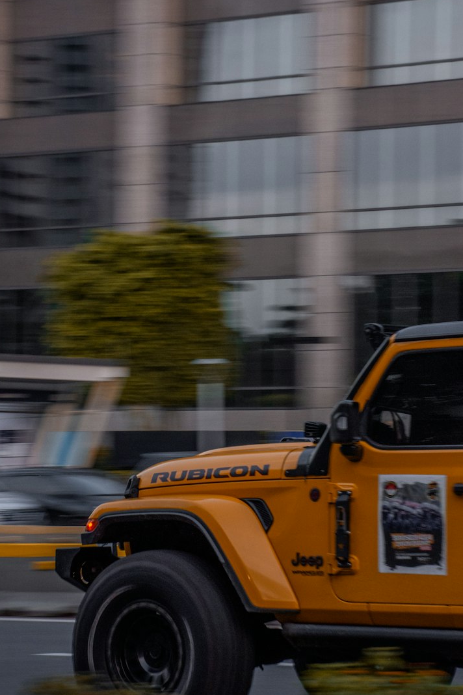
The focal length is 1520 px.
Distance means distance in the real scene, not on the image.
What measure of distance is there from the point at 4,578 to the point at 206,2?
33.4m

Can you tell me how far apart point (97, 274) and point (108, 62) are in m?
9.27

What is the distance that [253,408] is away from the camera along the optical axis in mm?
44713

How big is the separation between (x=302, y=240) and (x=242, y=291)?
246 cm

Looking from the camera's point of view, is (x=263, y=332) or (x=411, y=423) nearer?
(x=411, y=423)

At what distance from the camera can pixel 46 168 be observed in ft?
157

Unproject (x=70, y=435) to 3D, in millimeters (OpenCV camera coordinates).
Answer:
(-3795, 2077, 35825)

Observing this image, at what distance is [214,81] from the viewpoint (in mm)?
45496

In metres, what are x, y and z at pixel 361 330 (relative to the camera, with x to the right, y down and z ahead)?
(3.70, -0.47, 43.20)

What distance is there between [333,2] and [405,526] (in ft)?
124

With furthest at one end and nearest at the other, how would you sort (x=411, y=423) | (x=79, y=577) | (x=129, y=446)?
(x=129, y=446) → (x=79, y=577) → (x=411, y=423)

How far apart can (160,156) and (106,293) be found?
7.08 metres

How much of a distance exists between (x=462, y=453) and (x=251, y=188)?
3814 cm

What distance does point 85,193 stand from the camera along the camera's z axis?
47145mm

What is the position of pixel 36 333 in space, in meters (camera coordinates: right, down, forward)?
(-6.13, -0.44, 47.63)

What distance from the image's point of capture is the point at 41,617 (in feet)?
47.6

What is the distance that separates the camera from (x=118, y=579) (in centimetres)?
753

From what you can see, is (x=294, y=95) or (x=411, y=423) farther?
(x=294, y=95)

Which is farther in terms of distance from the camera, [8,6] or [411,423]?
[8,6]

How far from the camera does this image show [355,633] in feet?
23.0

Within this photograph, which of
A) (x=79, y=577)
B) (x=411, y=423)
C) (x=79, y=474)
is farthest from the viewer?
(x=79, y=474)

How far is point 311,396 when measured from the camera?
43.5 meters

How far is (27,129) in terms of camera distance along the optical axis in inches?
1884
